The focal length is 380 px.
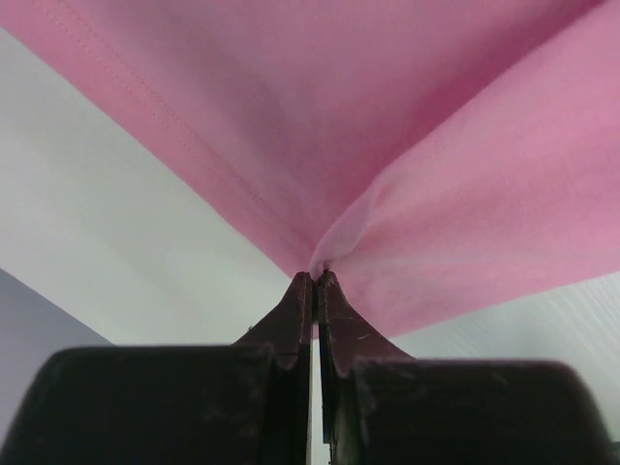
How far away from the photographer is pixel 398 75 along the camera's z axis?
132mm

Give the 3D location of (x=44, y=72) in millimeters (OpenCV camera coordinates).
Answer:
(-117, -70, 162)

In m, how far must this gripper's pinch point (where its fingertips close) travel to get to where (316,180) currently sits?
0.05

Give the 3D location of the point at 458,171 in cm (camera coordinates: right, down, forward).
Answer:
(5.5, -2.3, 14.5)

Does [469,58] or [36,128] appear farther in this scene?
[36,128]

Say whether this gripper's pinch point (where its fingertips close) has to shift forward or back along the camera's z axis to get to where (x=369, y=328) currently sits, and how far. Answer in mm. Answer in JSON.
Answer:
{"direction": "back", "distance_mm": 60}

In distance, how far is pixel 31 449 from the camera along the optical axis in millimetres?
29

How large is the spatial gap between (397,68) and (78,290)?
0.26m

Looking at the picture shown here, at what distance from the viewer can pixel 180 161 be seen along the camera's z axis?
0.573 feet

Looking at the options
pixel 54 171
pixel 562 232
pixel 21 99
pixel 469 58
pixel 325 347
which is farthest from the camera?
pixel 54 171

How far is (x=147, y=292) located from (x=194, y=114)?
0.451ft

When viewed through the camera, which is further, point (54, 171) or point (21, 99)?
point (54, 171)

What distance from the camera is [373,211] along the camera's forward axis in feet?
0.53

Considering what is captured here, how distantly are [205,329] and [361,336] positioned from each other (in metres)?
0.20

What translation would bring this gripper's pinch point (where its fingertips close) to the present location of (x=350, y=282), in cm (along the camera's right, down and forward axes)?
(1.6, 0.5, 3.7)

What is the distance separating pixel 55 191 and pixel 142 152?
74 mm

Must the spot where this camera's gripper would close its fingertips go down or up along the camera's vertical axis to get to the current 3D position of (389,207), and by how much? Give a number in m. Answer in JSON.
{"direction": "up", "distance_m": 0.030}

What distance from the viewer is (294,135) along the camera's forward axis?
15.5 centimetres

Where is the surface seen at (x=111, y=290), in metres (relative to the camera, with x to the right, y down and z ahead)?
(-0.139, 0.039, 0.257)

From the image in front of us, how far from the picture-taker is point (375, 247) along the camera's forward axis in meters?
0.17

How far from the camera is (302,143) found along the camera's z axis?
0.16 meters

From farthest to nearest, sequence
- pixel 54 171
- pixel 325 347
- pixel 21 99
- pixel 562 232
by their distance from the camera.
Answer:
1. pixel 54 171
2. pixel 21 99
3. pixel 562 232
4. pixel 325 347

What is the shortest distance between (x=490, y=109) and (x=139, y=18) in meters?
0.13

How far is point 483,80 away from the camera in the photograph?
0.415 feet

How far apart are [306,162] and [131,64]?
8.1 cm

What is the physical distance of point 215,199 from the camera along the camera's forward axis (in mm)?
184

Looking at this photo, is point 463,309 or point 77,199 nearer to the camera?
point 463,309
